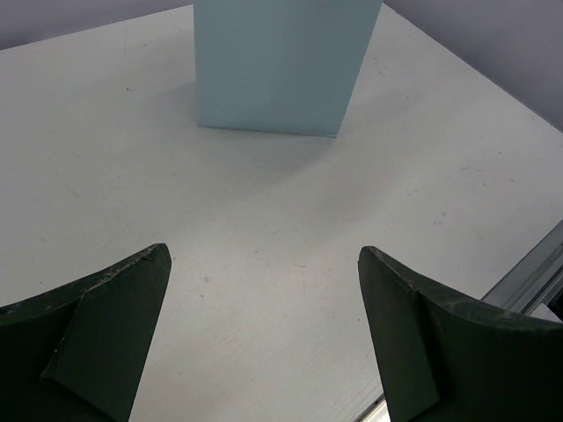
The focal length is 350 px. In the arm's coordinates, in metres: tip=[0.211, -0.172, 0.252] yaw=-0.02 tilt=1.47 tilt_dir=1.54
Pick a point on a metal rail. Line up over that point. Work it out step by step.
Metal rail: pixel (528, 272)
Where the gripper would land: (236, 359)
Gap right in the image ≈ 0.369 m
Gap up in the image ≈ 0.115 m
Image right, in the arm's axes = (cos(yaw), sin(yaw)) = (cos(-0.02), sin(-0.02)) = (1.000, -0.020)
Image up, in the arm's axes = (-sin(yaw), cos(yaw)) = (0.020, 1.000)
Move = gap right * image right + gap up * image up = 0.369 * (1.000, -0.020) + 0.115 * (0.020, 1.000) = (0.371, 0.108) m
Goal = tip + move = (0.211, -0.172) + (0.371, 0.108) = (0.582, -0.064) m
Distance to move = sqrt(0.371^2 + 0.108^2) = 0.386 m
Already lined up (within 0.02 m)? 0.386 >= 0.02, so no
